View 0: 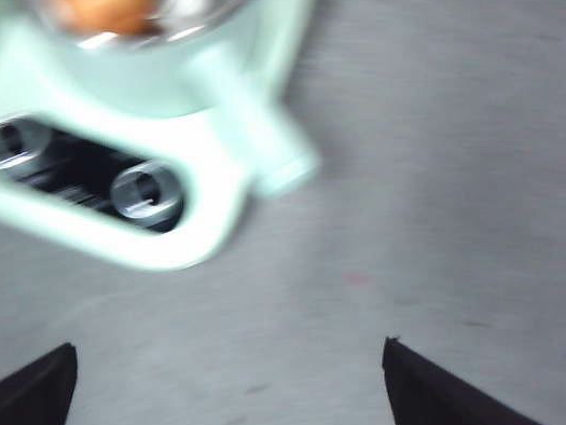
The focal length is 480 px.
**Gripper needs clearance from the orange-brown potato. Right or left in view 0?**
right

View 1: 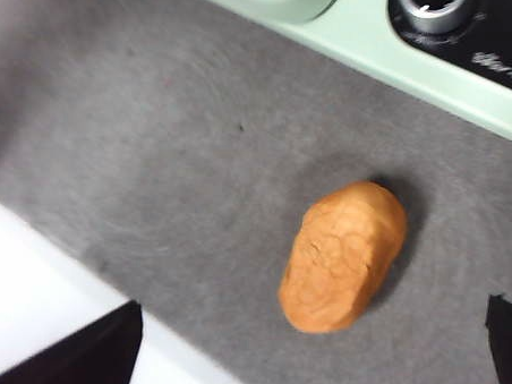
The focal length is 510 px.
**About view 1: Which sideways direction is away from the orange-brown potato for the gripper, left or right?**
left

